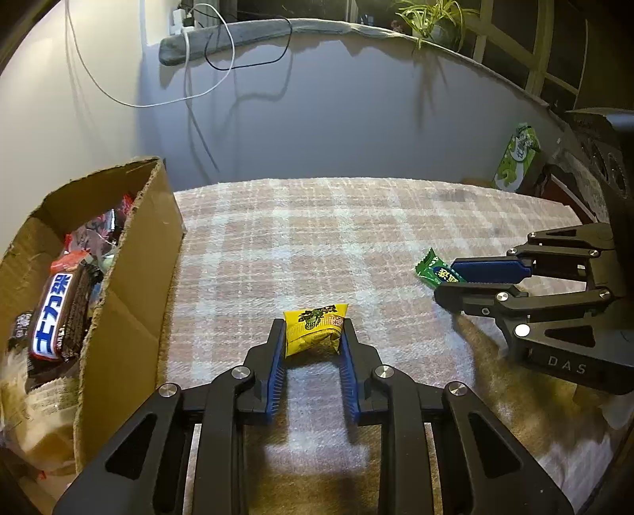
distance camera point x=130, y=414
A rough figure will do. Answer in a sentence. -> The range from the camera to point x=130, y=414 is 6 cm.
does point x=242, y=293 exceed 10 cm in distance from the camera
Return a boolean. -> true
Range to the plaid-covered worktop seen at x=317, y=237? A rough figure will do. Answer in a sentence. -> From the lens, the plaid-covered worktop seen at x=317, y=237 is about 17 cm away.
